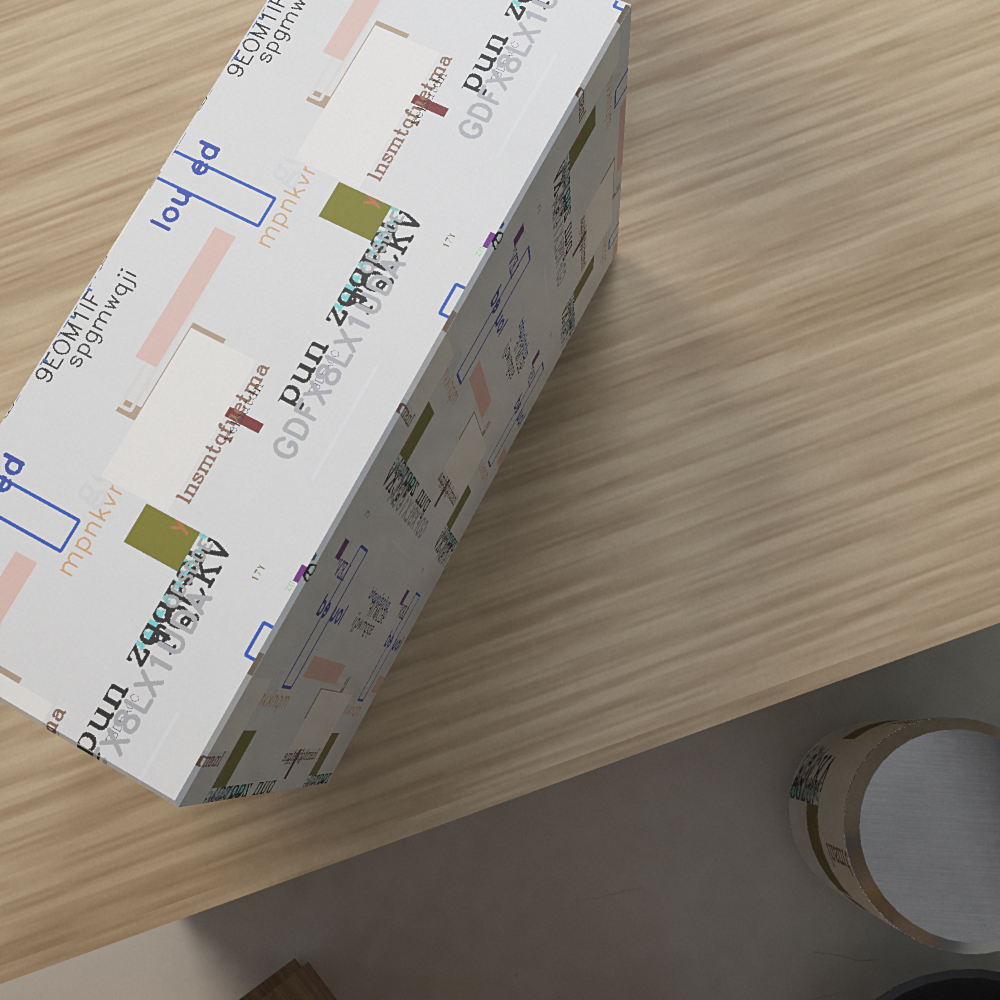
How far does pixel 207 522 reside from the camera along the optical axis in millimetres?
178

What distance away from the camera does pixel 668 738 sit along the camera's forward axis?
0.862ft

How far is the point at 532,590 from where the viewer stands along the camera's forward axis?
27.3cm

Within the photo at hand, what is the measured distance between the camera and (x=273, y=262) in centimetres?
18.7

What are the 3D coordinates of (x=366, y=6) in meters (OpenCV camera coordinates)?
(-0.024, -0.089, 0.196)

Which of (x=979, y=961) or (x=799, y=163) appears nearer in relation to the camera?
(x=799, y=163)

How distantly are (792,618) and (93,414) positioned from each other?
0.554ft

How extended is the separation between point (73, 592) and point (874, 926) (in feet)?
1.266

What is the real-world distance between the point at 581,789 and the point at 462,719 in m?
0.218

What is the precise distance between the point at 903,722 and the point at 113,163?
0.312 meters

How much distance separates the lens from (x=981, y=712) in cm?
46.2

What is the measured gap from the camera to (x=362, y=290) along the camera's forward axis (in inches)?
7.26

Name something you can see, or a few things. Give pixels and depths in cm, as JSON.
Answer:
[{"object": "can", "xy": [908, 825], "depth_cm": 35.2}]

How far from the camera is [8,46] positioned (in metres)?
0.320

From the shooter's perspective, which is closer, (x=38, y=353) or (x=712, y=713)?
(x=712, y=713)

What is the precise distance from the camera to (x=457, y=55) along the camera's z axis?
0.632ft

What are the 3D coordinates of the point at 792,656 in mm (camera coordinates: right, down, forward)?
(71, 38, 265)

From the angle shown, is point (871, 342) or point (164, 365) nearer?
point (164, 365)
